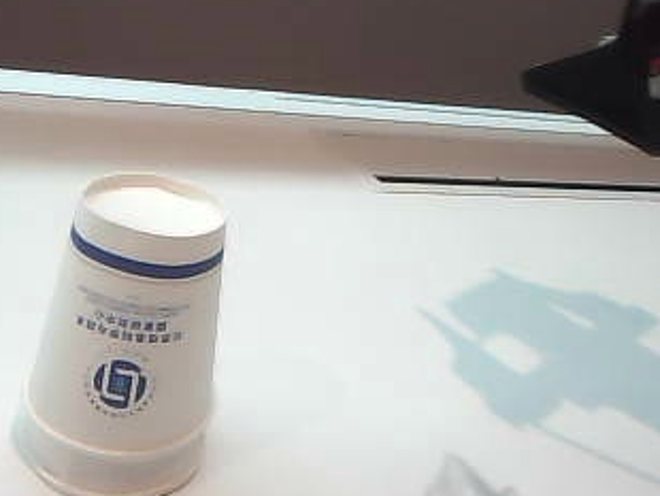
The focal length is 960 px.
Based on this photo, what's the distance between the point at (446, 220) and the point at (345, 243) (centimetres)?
Around 10.4 centimetres
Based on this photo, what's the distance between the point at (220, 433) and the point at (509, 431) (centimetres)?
Around 14.1 centimetres
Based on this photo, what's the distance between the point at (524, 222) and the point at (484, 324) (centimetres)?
Around 17.5 centimetres
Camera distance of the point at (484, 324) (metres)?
Around 0.552 metres
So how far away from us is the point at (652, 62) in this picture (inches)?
Around 15.7 inches
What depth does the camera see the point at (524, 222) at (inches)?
Around 27.8 inches
